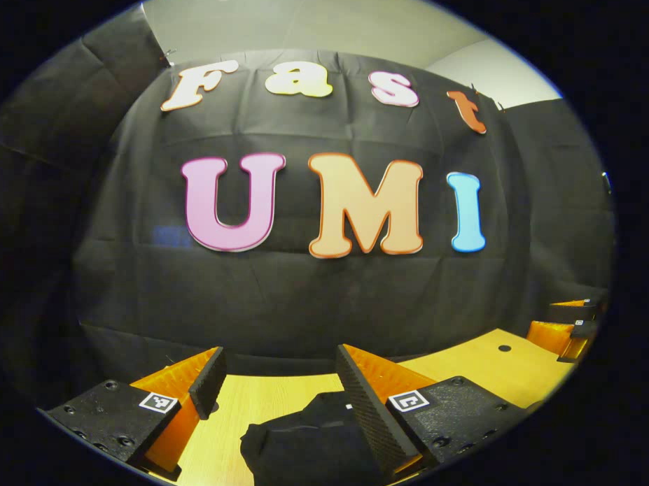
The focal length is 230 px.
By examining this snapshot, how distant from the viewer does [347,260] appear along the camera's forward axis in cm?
55.8

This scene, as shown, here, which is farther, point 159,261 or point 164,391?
point 159,261

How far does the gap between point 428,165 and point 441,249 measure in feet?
0.95

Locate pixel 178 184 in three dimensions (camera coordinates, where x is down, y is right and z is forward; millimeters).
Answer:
(-191, -402, 504)

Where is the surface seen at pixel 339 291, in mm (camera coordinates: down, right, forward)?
(142, 41, 558)

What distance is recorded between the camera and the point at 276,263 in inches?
20.87

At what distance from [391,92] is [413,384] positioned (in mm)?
853

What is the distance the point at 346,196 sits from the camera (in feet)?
1.79

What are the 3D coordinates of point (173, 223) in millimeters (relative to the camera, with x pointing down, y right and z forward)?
(-62, -402, 494)

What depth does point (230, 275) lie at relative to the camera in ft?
1.68

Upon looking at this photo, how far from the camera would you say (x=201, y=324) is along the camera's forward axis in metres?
0.49

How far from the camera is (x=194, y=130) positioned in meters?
0.51

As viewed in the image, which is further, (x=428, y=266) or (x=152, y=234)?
(x=428, y=266)

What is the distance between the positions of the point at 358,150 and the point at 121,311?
887 mm

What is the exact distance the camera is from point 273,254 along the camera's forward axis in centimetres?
52.9

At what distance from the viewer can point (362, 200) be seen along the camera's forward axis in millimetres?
553

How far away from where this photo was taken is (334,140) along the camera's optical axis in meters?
0.56

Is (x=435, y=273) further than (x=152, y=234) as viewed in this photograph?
Yes

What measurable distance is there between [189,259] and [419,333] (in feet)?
2.38

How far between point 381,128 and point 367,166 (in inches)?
6.52

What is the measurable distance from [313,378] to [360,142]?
69.4 centimetres
